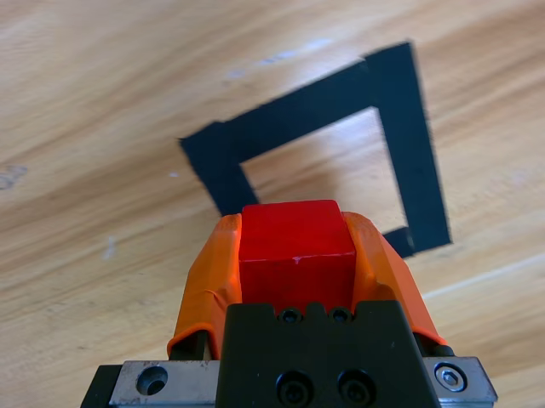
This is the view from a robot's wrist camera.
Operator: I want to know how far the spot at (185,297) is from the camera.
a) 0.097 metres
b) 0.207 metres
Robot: a
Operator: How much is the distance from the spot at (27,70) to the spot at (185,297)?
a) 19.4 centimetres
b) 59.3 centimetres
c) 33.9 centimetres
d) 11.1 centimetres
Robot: d
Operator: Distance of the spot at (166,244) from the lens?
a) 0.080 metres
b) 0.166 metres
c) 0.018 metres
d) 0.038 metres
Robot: b
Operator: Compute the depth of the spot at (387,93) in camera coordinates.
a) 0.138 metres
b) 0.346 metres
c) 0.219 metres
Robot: a
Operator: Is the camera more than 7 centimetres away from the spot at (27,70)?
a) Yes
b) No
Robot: a
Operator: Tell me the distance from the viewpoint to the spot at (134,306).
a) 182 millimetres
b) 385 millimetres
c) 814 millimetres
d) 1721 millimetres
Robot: a
